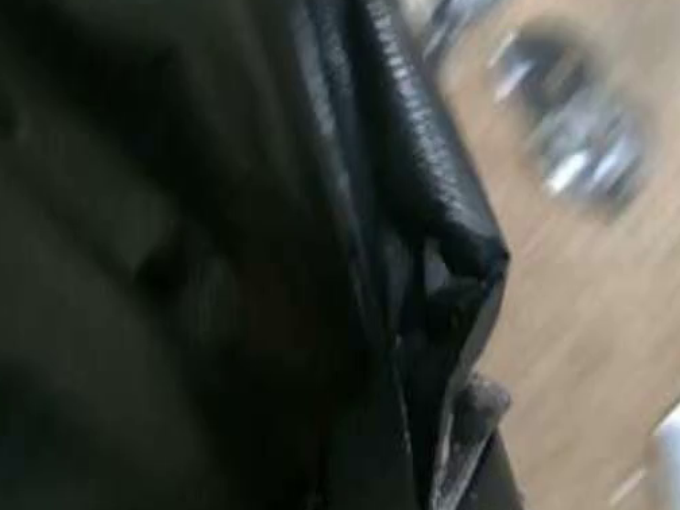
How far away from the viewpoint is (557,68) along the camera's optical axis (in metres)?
0.38

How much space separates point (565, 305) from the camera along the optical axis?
0.34m

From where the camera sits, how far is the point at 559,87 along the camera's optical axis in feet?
1.24

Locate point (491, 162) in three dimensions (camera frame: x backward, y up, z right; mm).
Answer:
(-377, 39, 86)

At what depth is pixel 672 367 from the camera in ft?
1.02

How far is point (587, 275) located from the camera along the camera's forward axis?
338 millimetres

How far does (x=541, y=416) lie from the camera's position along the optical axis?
32.4 cm

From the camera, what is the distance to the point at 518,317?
1.128 ft

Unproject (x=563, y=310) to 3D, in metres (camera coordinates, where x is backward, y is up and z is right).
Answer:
(-0.337, -0.022, 0.115)

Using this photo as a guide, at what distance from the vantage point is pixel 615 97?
14.32 inches

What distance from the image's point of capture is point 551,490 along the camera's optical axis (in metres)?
0.31
